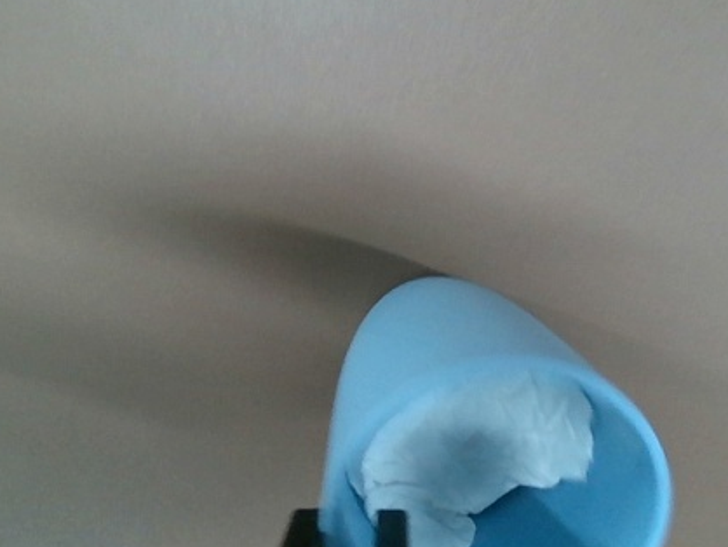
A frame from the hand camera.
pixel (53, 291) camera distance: 23.4 cm
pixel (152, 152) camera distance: 22.1 cm
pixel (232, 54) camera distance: 21.3 cm
